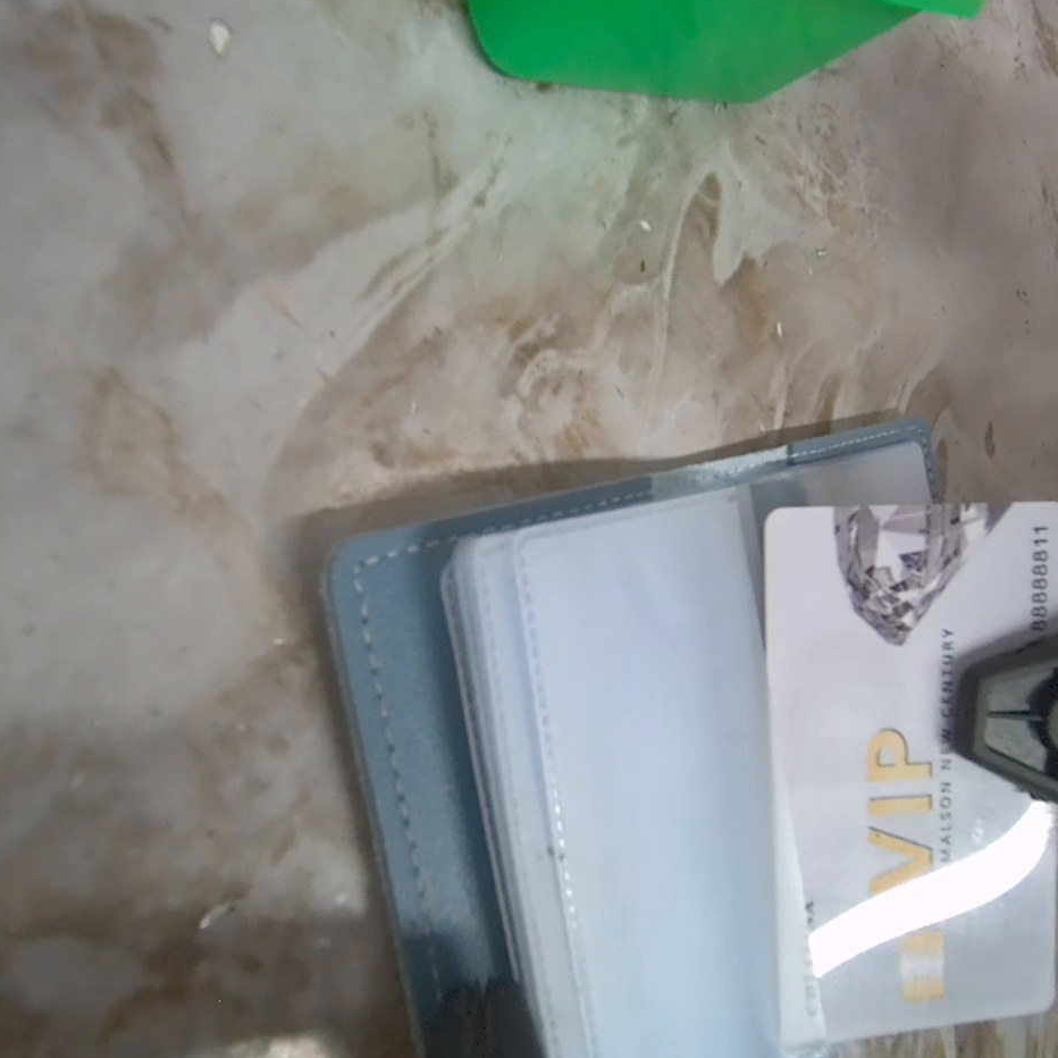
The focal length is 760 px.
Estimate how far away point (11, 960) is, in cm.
7.2
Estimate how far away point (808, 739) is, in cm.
12.2
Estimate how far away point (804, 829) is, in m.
0.122
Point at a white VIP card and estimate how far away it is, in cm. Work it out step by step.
Location: (899, 589)
Edge pixels: (915, 506), (925, 1027)
Size in the image = sqrt((925 - 915)^2 + (1027 - 506)^2) = 521 px
Actual size ≈ 8.0 cm
Depth = focal length * actual size / size in the image = 760 * 8.0 / 521 = 11.7 cm
